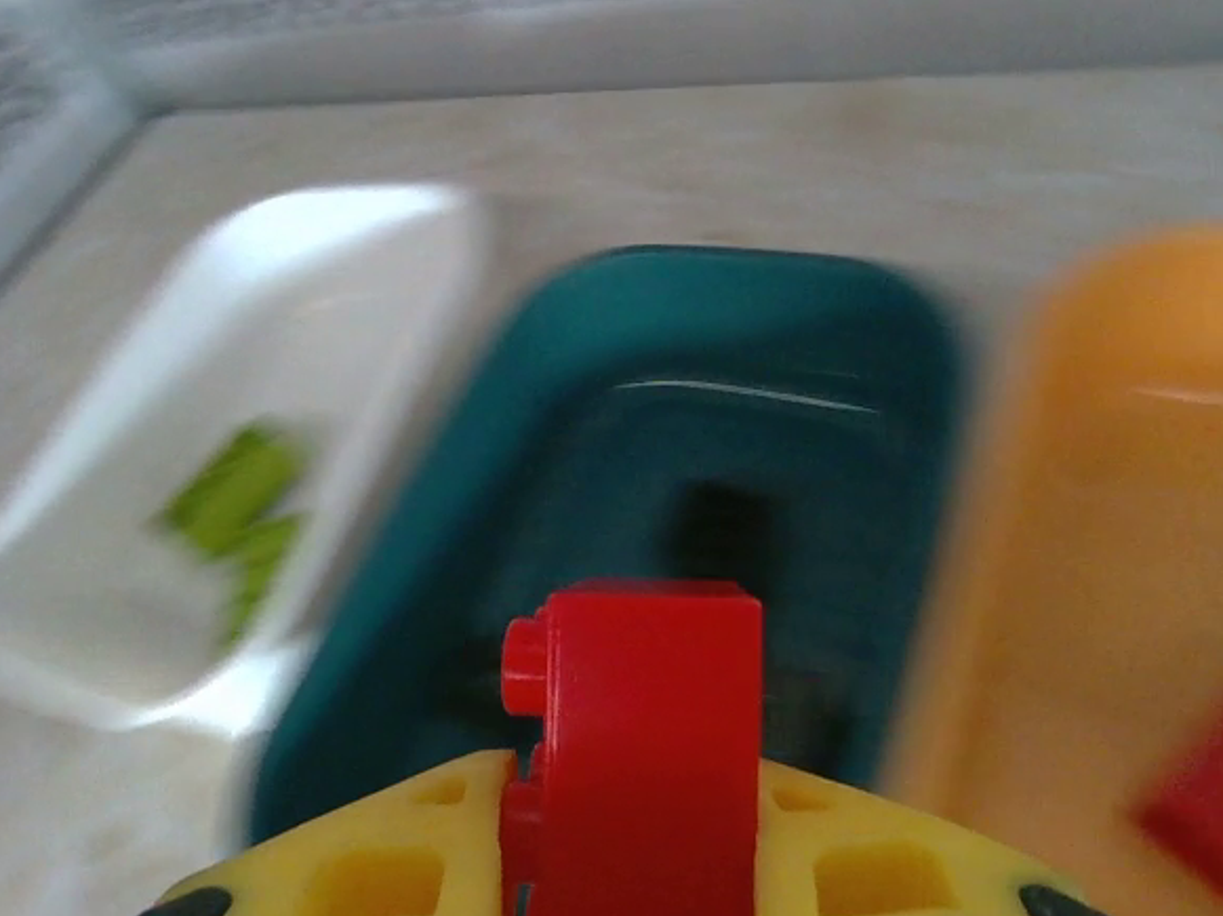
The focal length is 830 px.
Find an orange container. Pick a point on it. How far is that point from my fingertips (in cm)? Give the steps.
Where the fingertips would meet: at (607, 802), depth ≈ 9.3 cm
Orange container: at (1104, 605), depth ≈ 24.4 cm
Forward = object depth - fingertip depth = 24.4 - 9.3 = 15.1 cm
Right of the fingertips ≈ 14.8 cm
Down from the fingertips ≈ -0.1 cm
Straight-line distance = √(forward² + right² + down²) = √(15.1² + 14.8² + (-0.1)²) = 21.1 cm
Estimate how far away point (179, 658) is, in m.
0.345
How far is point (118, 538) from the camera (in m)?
0.369
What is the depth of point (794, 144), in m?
0.402
